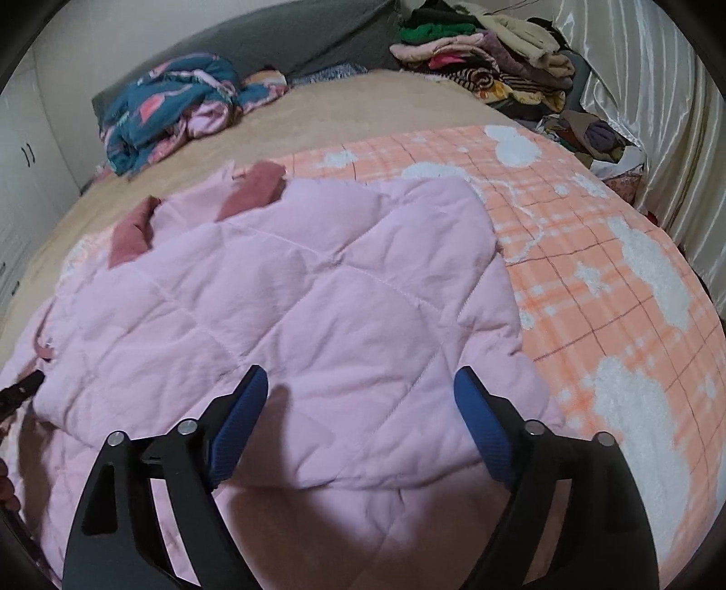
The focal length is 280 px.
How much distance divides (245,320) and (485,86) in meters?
1.41

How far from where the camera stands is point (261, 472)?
0.09m

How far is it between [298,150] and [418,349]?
423mm

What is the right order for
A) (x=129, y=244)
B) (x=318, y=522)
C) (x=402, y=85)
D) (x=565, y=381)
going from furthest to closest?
1. (x=402, y=85)
2. (x=129, y=244)
3. (x=565, y=381)
4. (x=318, y=522)

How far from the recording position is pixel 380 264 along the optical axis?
135 mm

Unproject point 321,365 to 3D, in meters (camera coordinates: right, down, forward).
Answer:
(-0.016, 0.028, 0.111)

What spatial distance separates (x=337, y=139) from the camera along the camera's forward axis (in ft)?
1.39

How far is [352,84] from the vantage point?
2.912 feet

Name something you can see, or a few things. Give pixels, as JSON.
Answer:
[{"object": "blanket", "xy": [613, 291]}]

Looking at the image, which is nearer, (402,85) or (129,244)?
(129,244)

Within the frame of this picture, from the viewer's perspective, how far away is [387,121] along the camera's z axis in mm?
467

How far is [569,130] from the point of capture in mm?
793

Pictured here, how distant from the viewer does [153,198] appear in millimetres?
286

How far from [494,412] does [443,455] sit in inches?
1.12

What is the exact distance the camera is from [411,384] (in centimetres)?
10.4

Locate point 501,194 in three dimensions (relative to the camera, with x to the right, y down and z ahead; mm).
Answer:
(151, -111, 259)

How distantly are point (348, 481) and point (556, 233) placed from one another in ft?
0.85

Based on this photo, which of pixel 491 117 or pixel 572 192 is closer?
pixel 572 192
